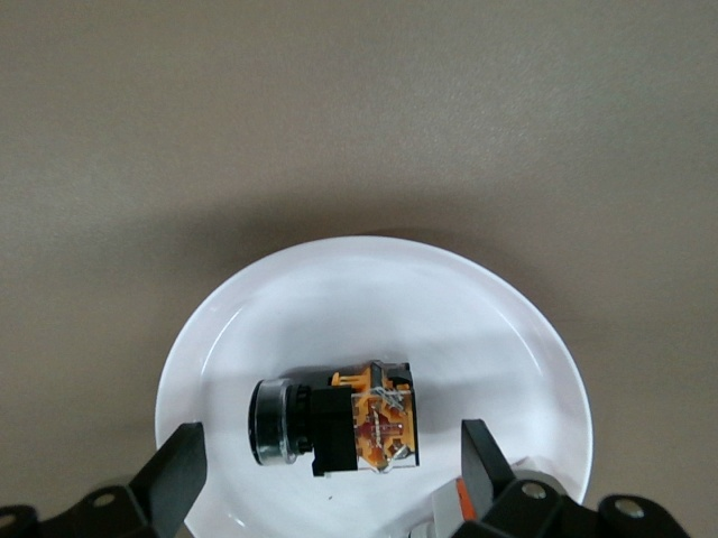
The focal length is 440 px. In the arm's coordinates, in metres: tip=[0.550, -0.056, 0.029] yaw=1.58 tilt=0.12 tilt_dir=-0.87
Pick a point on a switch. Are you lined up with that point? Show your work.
Switch: at (337, 425)
Going straight down, the gripper lands at: (335, 419)
Offset right in the image ≈ 0.001 m
Offset up in the image ≈ -0.002 m
Image right, in the arm's axes = (cos(yaw), sin(yaw)) = (cos(1.58), sin(1.58)) = (-0.009, 1.000)
Image up, in the arm's axes = (-sin(yaw), cos(yaw)) = (-1.000, -0.009)
Move = offset right × image right + offset up × image up = 0.001 × (-0.009, 1.000) + (-0.002) × (-1.000, -0.009) = (0.002, 0.001) m
Target = tip + move = (0.550, -0.056) + (0.002, 0.001) = (0.552, -0.055) m
Length of the move = √(0.002² + 0.001²) = 0.002 m
Lined up (within 0.02 m)? 0.002 < 0.02, so yes
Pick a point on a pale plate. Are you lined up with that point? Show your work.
Pale plate: at (370, 290)
Going straight down, the gripper lands at: (335, 419)
Offset right in the image ≈ 0.012 m
Offset up in the image ≈ 0.046 m
Image right, in the arm's axes = (cos(yaw), sin(yaw)) = (cos(1.58), sin(1.58)) = (-0.009, 1.000)
Image up, in the arm's axes = (-sin(yaw), cos(yaw)) = (-1.000, -0.009)
Move = offset right × image right + offset up × image up = 0.012 × (-0.009, 1.000) + 0.046 × (-1.000, -0.009) = (-0.046, 0.012) m
Target = tip + move = (0.550, -0.056) + (-0.046, 0.012) = (0.504, -0.044) m
Length of the move = √((-0.046)² + 0.012²) = 0.048 m
Lined up (within 0.02 m)? 0.048 ≥ 0.02, so no
